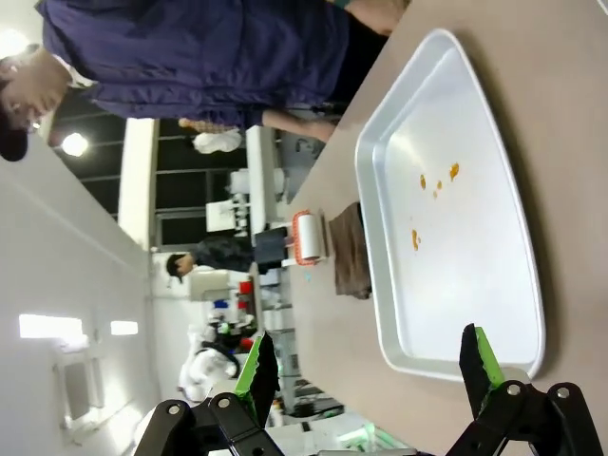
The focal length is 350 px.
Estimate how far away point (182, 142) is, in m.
5.970
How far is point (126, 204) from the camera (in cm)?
511.1
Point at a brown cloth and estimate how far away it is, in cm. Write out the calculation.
Position in the image: (353, 282)
Endpoints: (343, 211), (354, 296)
Size in the image = √((354 − 343)² + (296 − 211)²) = 86 px
Physical size ≈ 16.2 cm
Depth = focal length × physical size / size in the image = 350 × 16.2 / 86 = 65.9 cm
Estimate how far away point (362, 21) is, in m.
0.618
